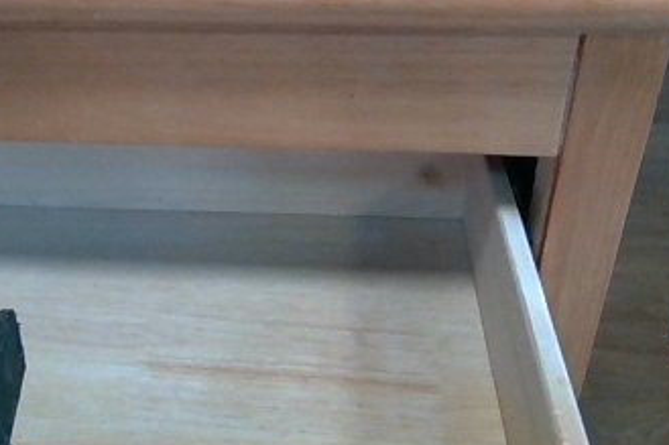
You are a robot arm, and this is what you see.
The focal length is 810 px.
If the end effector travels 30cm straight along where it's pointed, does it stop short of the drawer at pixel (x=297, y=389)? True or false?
False.
